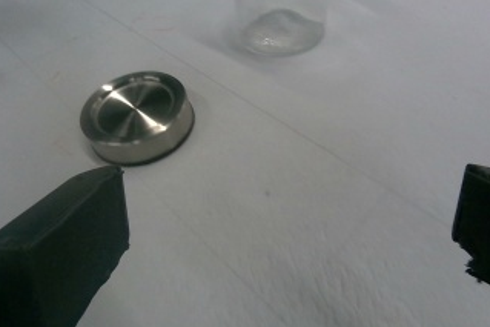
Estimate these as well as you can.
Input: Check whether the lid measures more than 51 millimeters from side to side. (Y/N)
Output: Y
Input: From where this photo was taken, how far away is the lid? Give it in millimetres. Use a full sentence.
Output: The range from the camera to the lid is 219 millimeters.
